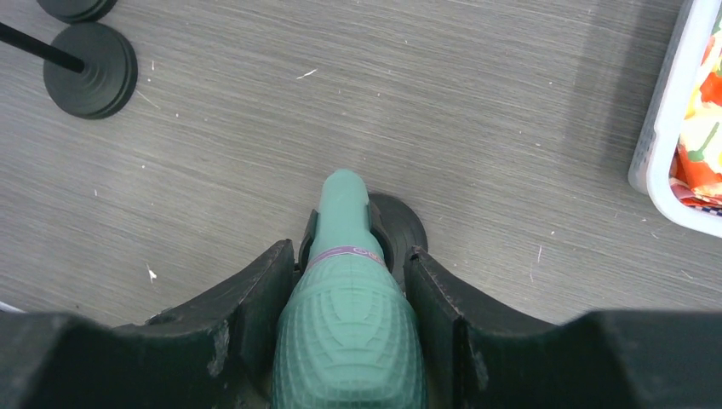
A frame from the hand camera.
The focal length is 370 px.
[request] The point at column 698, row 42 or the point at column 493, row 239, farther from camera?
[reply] The point at column 493, row 239 is further away.
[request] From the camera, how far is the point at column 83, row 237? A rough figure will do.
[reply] I'd say 44 cm.
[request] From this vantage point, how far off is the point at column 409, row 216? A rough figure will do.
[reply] Depth: 38 cm.
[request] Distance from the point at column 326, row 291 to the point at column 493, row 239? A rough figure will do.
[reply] ~31 cm
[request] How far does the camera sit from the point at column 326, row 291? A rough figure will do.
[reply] 11 cm or so.
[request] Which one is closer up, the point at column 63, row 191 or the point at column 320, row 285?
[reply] I'd say the point at column 320, row 285.
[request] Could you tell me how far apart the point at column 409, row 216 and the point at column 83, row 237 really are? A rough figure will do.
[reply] approx 39 cm
